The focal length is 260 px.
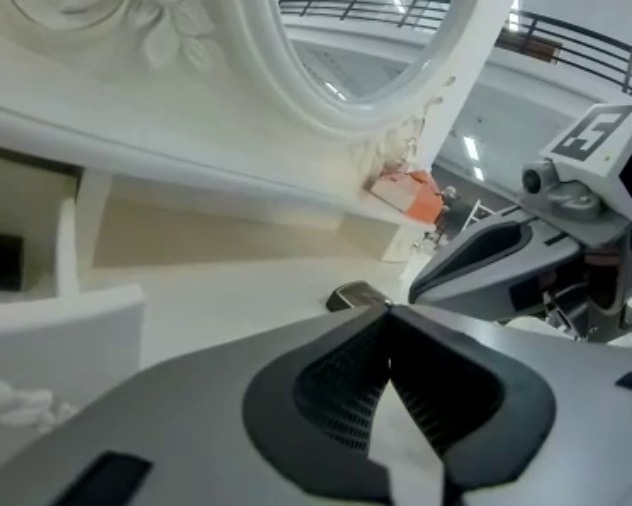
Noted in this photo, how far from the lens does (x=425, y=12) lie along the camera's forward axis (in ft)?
8.503

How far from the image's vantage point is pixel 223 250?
25.1 centimetres

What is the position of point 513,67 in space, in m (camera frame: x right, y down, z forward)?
(2.046, -1.910, 1.690)

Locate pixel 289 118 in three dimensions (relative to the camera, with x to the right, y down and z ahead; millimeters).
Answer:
(-36, -149, 267)

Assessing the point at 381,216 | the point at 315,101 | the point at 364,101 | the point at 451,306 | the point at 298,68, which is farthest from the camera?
the point at 364,101

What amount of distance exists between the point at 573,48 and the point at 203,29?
12.602ft

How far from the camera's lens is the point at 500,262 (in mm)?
128

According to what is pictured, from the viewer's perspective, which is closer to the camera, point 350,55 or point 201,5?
point 201,5

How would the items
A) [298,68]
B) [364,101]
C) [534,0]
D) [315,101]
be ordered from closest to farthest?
1. [298,68]
2. [315,101]
3. [364,101]
4. [534,0]

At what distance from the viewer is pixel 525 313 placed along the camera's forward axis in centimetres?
12.3

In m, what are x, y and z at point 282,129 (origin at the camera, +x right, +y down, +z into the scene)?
(-0.044, -0.139, 0.279)

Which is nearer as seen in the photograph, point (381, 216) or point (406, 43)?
point (381, 216)

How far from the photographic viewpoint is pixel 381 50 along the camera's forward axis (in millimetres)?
2858

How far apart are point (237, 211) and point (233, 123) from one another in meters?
0.106

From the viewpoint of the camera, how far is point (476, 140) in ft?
11.596

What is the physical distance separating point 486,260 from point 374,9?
5.268 meters

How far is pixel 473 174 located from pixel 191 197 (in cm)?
498.2

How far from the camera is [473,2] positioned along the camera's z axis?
29.8cm

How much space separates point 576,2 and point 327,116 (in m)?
4.475

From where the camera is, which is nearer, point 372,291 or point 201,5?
point 201,5

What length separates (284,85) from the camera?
227 millimetres

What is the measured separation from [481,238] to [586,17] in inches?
172.20

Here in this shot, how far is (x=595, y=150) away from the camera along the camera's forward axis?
0.078 metres
